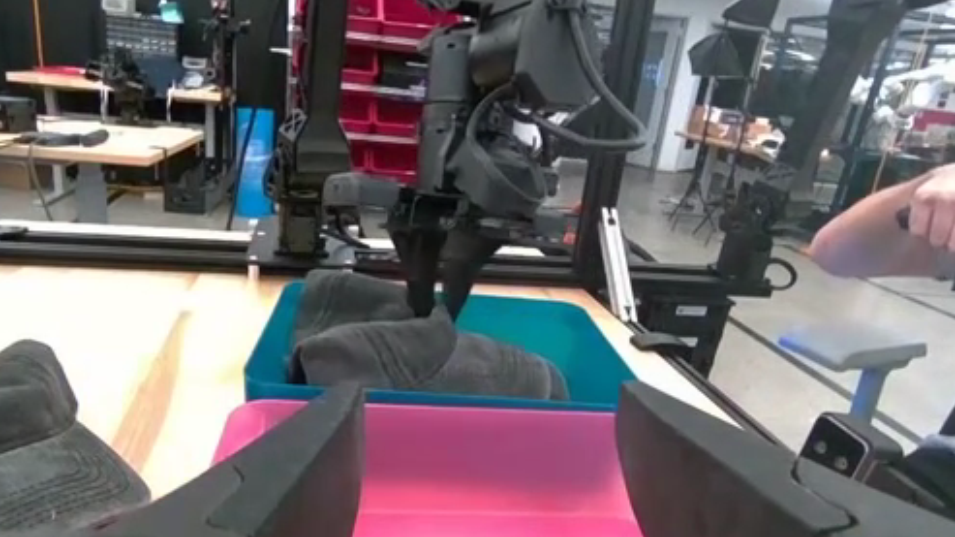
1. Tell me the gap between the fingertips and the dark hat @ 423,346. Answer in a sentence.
From the fingertips, the distance to the dark hat @ 423,346 comes to 0.283 m.
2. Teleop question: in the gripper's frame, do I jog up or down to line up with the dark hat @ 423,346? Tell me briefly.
It's down.
